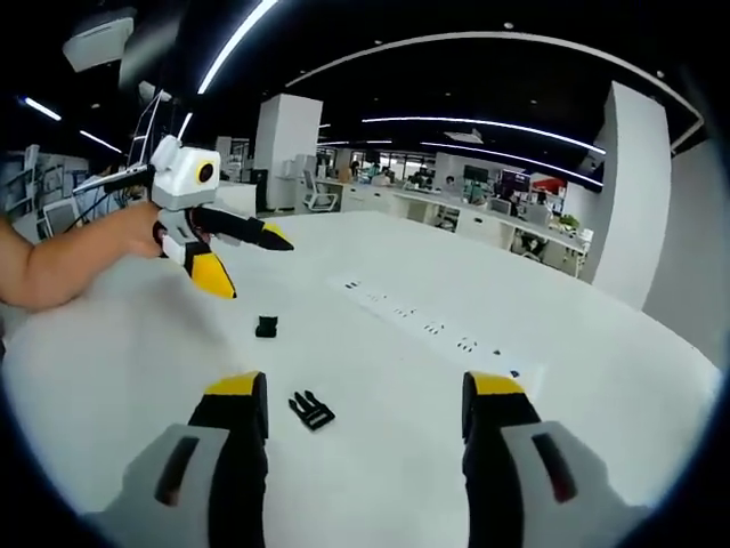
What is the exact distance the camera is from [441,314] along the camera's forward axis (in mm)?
291

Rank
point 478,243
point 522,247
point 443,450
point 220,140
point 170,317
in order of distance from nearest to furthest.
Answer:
1. point 443,450
2. point 170,317
3. point 478,243
4. point 522,247
5. point 220,140

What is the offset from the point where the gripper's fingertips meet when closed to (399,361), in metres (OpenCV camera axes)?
(0.022, 0.025, 0.079)

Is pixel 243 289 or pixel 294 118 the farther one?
pixel 294 118

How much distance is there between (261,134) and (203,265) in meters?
5.336

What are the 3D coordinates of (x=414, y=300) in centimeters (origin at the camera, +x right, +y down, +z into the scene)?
(6.8, 3.8, 31.6)

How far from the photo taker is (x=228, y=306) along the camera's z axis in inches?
9.80

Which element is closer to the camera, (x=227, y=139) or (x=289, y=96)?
(x=289, y=96)

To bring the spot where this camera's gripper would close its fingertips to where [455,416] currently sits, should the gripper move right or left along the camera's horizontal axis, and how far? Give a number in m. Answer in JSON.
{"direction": "right", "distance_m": 0.059}

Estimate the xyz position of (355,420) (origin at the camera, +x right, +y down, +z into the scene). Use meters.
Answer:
(-0.006, 0.103, 0.144)

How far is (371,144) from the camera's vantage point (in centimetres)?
489.5

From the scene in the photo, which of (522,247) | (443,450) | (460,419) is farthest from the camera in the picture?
(522,247)

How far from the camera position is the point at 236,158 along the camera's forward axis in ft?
15.098

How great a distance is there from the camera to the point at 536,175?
13.877 feet

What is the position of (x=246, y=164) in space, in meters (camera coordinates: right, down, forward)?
(-2.694, -2.486, 4.696)

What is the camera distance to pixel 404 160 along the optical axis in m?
4.766

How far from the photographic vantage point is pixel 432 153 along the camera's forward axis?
4.614 m

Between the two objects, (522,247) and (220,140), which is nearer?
(522,247)

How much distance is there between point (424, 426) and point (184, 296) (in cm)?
30.6

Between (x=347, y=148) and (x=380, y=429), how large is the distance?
5714 mm

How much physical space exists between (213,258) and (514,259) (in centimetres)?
70.4

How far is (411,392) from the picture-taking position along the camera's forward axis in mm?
174

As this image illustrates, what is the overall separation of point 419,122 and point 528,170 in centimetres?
278.2

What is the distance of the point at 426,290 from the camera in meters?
0.351

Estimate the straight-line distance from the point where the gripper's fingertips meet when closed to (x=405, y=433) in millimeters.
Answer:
58

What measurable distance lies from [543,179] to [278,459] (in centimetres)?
630.5

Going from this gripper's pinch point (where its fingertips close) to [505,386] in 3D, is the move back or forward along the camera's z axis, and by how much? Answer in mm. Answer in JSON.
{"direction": "back", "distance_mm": 48}
